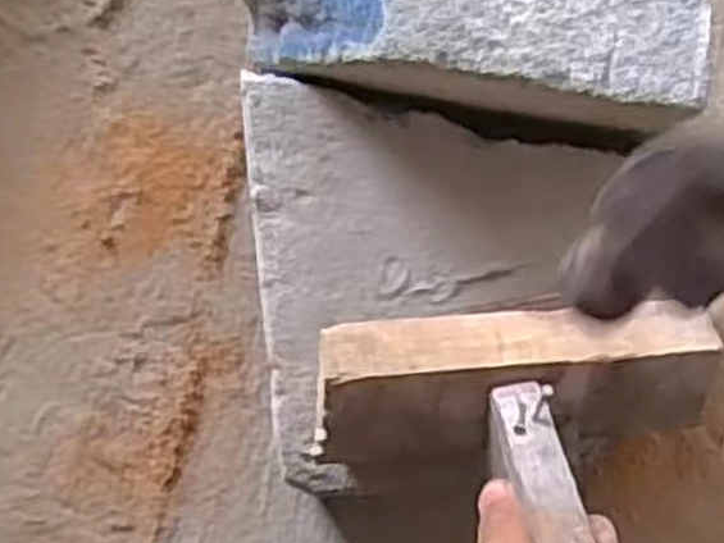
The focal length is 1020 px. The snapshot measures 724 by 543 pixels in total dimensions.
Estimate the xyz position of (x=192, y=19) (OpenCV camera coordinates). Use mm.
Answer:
(-84, -126, 513)

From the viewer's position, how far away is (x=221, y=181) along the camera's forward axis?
0.519m

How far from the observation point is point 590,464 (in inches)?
21.28

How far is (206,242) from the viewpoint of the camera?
20.45 inches

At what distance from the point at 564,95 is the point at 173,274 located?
22.1cm

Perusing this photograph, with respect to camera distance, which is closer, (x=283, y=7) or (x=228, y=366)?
(x=283, y=7)

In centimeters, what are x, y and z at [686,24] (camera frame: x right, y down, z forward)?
(13.3, -10.1, 40.4)

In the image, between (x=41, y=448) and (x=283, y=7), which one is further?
(x=41, y=448)

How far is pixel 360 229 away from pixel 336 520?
0.162 meters

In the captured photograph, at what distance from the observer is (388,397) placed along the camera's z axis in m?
0.413

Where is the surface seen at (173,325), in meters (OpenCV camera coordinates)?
(-0.092, 0.026, 0.519)

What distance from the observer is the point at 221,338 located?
0.523m

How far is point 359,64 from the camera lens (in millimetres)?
410

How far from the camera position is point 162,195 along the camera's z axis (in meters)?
0.516

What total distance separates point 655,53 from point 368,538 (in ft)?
0.930

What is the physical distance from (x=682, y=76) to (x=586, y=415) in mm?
150

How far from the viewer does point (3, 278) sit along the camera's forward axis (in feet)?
1.683

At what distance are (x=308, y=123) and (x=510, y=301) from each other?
0.119 meters

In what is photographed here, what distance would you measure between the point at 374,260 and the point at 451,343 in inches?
2.39

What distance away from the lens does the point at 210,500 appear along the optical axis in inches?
20.68
